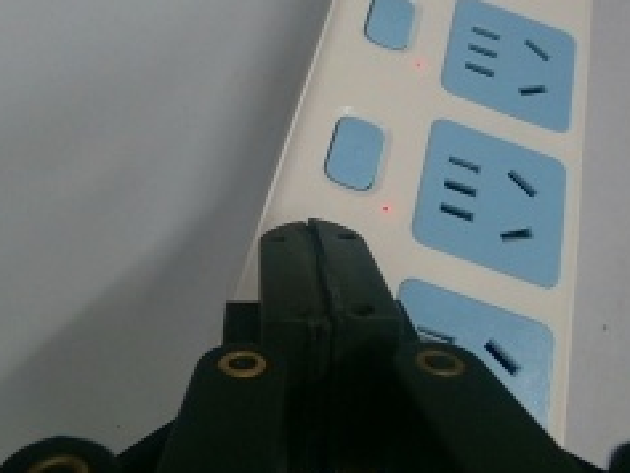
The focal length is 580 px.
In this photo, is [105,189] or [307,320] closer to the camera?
[307,320]

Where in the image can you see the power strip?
(487, 142)

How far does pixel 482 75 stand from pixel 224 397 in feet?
0.377

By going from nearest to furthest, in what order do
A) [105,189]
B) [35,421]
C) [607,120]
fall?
[35,421]
[105,189]
[607,120]

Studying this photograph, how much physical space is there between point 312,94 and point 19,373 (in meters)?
0.092

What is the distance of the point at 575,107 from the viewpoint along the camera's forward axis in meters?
0.154

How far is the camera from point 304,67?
0.571 ft

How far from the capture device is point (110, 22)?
0.162 m

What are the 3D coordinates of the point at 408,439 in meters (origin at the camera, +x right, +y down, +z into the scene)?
(0.011, 0.024, 0.070)

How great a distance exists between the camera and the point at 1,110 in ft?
0.471

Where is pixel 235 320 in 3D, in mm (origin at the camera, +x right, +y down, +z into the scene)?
(-12, 13, 87)

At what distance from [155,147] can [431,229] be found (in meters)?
0.075

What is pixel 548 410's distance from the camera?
0.394 ft

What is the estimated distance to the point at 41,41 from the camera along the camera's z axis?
15.4cm

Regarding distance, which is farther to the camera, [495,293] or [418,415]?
[495,293]

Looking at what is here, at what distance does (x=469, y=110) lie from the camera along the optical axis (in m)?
0.144

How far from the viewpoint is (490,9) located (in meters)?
0.159
